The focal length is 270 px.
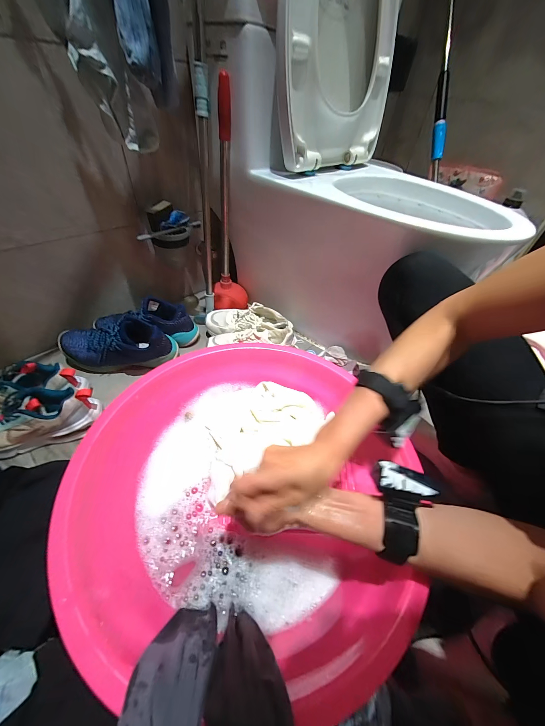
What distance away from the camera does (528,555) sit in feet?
0.834

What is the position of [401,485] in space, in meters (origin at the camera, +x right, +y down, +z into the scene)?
(0.145, 0.138, 0.301)

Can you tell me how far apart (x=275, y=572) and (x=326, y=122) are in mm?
889

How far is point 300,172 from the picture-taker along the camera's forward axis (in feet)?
2.016

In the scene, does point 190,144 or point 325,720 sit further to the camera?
point 190,144

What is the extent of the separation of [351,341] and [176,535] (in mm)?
610

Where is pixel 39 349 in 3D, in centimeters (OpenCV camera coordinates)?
(-61.7, -3.7, 70.8)

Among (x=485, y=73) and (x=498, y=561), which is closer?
(x=498, y=561)

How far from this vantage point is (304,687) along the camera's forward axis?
253 millimetres

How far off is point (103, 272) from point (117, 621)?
712 millimetres

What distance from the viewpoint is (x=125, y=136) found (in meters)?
0.486

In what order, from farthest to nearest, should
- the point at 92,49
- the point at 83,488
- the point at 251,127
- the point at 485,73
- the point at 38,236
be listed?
the point at 485,73 > the point at 251,127 > the point at 38,236 > the point at 92,49 > the point at 83,488

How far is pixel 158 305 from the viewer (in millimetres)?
733

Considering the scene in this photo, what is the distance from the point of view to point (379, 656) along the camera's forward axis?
0.259 meters

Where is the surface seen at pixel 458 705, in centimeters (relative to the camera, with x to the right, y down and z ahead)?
(21.6, 39.9, 31.0)

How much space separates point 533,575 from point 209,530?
1.279 feet

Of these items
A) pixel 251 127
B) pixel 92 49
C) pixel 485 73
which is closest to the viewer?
pixel 92 49

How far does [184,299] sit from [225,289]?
0.174 metres

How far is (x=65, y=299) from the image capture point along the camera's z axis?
2.247ft

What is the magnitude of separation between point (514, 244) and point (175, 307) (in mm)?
762

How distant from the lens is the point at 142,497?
445mm

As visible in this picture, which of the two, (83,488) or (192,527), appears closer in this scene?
(83,488)

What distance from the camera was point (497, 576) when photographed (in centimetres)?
25.0
